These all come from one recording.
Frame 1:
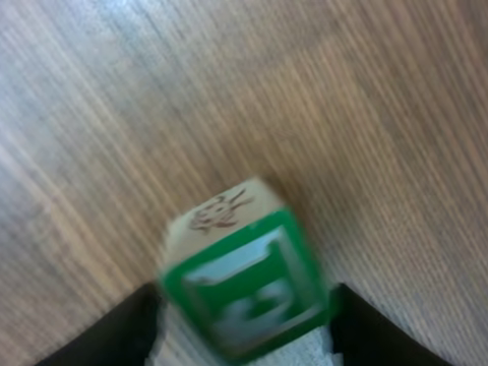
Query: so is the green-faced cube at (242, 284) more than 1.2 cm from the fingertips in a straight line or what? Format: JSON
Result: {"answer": true}
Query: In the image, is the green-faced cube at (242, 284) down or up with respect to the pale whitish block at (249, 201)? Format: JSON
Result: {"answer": "down"}
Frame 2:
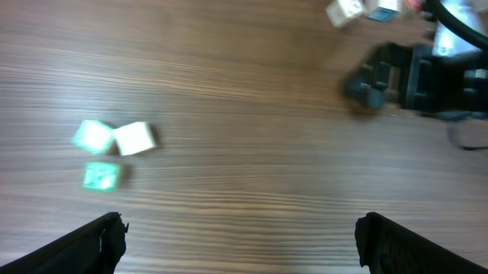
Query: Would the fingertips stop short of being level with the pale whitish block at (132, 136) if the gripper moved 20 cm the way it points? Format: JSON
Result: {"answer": false}
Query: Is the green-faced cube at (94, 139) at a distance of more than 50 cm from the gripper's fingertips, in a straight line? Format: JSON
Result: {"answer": false}
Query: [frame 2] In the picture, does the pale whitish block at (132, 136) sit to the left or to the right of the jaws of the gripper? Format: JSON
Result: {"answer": "left"}
